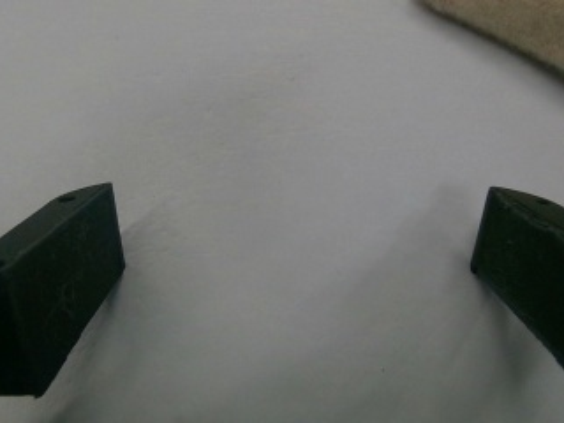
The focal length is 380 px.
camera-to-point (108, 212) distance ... 3 inches.
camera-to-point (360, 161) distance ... 4 inches.
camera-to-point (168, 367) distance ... 3 inches.
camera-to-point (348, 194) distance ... 4 inches.
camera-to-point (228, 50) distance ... 5 inches.
